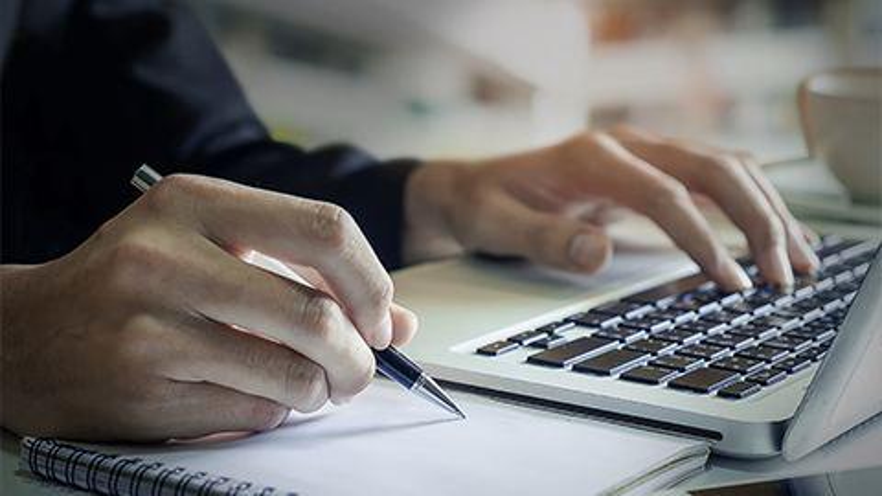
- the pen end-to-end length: 0.128 m
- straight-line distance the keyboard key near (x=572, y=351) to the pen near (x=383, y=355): 0.073 m
